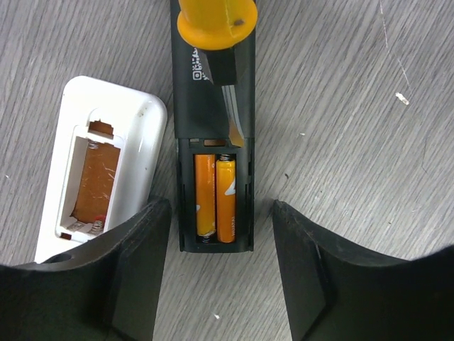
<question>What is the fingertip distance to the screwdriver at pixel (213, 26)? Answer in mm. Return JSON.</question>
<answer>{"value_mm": 102}</answer>
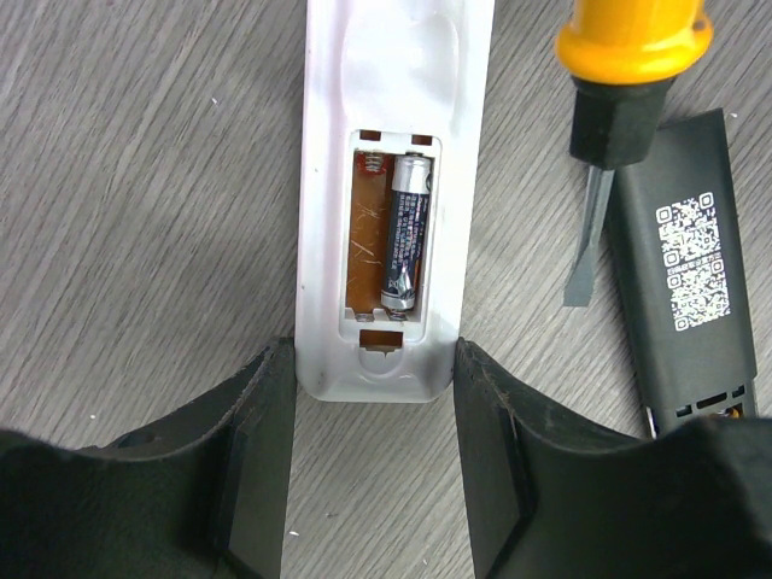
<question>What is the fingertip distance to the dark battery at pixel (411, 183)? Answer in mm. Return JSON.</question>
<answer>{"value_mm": 53}</answer>
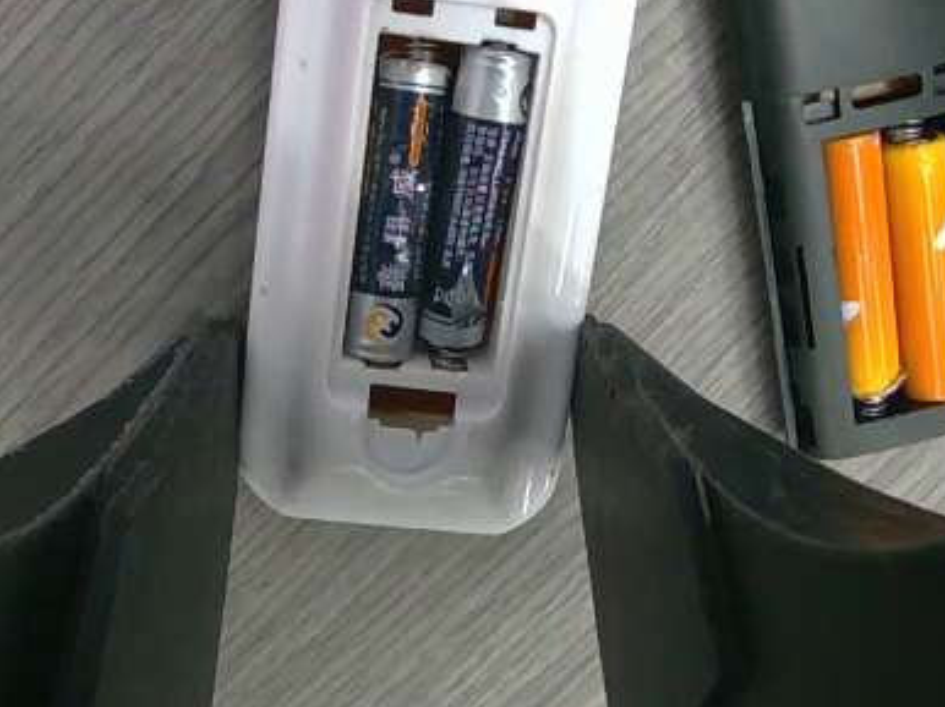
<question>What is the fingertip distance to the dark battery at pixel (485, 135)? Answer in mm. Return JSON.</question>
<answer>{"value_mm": 39}</answer>
